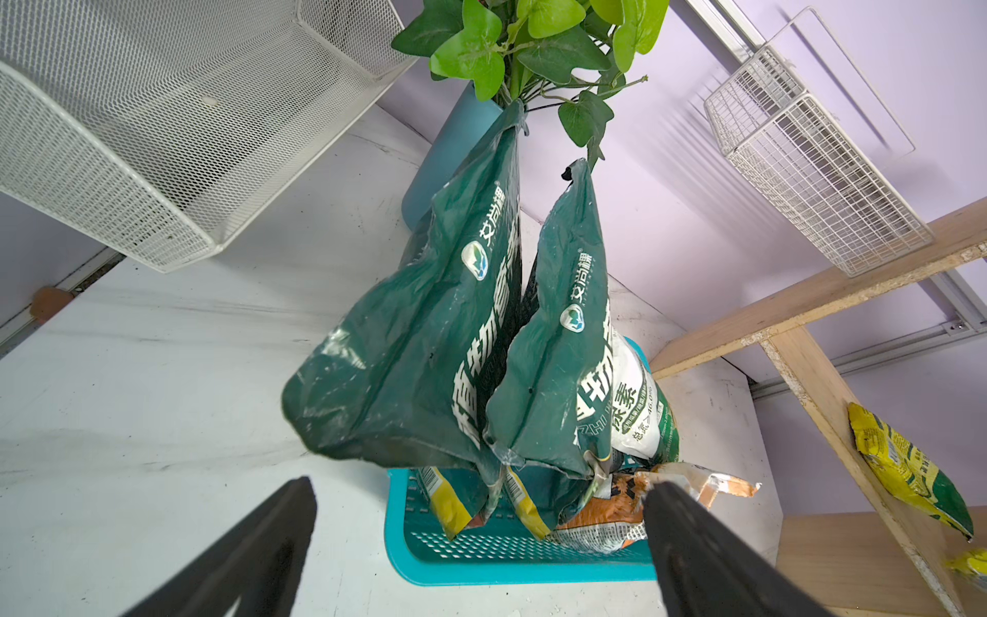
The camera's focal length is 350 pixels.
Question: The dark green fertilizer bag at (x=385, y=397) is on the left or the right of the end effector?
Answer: left

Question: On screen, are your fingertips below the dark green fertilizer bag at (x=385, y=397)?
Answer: yes

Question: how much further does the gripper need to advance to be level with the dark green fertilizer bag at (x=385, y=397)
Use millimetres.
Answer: 25 mm

